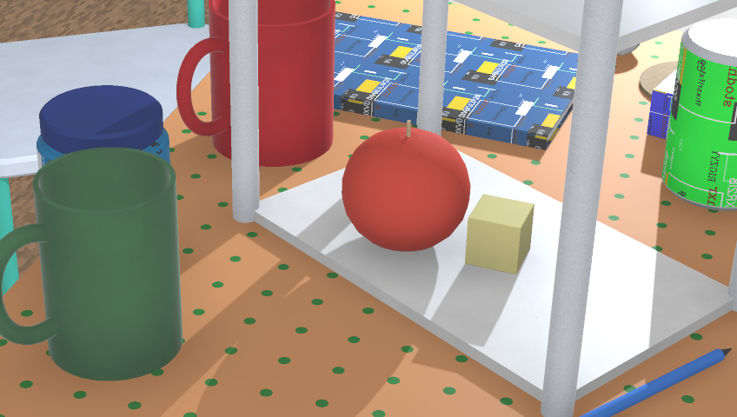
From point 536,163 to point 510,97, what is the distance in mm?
86

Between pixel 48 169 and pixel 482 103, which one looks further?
pixel 482 103

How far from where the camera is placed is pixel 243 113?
0.895 metres

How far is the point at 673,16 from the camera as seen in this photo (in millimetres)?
698

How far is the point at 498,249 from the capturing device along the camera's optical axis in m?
0.869

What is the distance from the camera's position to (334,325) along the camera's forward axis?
2.734 ft

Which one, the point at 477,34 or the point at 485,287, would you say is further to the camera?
the point at 477,34

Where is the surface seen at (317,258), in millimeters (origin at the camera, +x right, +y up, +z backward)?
(-31, -31, -894)

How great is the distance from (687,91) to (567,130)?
138mm

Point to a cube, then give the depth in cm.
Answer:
[499, 234], 86.4 cm

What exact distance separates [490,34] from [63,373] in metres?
0.564

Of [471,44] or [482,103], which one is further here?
[471,44]

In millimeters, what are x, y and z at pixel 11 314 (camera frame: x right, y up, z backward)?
(-205, -61, -834)

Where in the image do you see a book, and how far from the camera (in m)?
(475, 81), 1.109 m

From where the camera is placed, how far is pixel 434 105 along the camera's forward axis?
1.013 meters

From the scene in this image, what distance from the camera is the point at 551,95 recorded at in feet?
3.579

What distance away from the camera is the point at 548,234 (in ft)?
3.006

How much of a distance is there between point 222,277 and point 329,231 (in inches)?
3.07

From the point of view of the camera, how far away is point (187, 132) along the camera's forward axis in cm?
104.4
